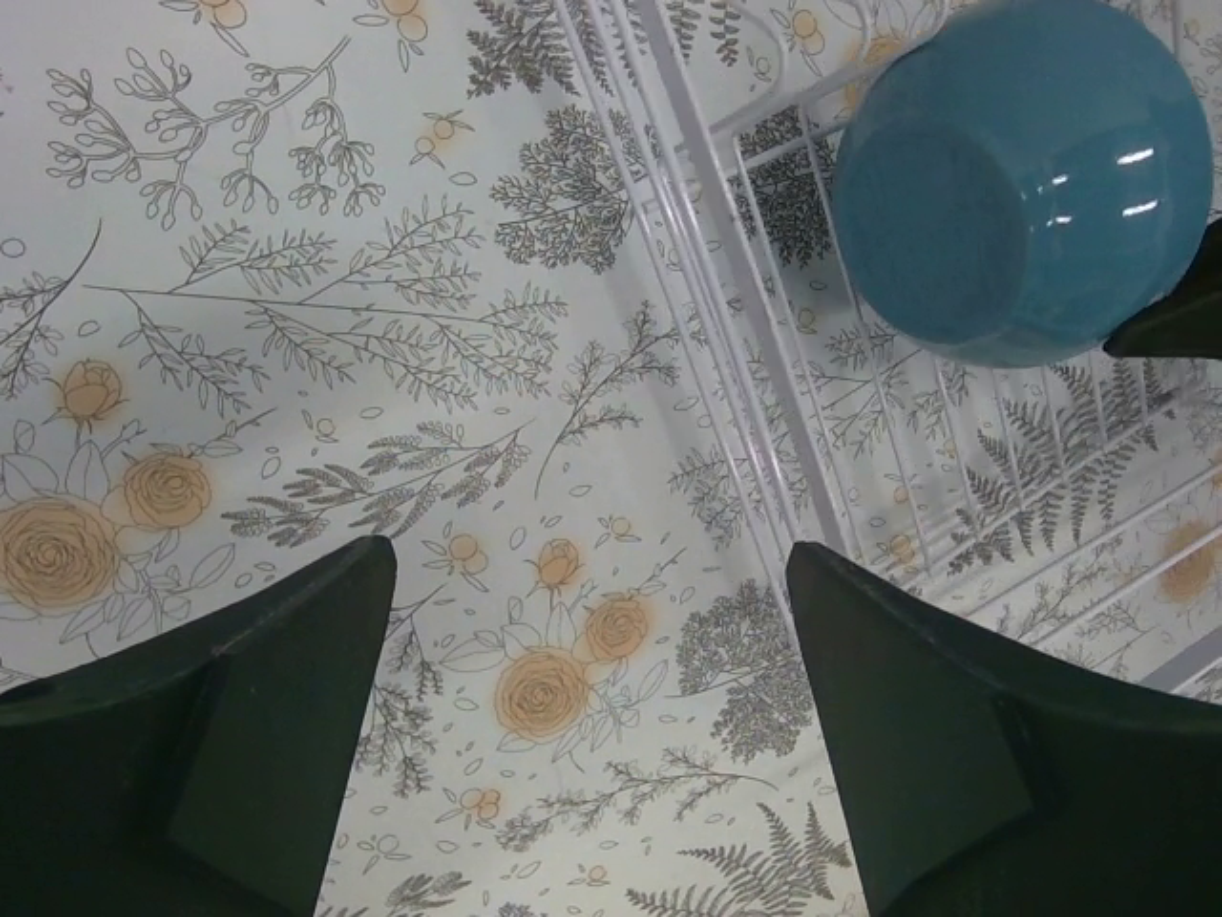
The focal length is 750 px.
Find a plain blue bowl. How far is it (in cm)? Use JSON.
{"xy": [1024, 163], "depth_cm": 19.5}
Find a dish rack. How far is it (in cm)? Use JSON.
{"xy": [694, 201], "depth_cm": 29.2}
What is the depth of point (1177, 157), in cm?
19.3
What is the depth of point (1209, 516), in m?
0.409
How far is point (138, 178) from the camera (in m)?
0.237
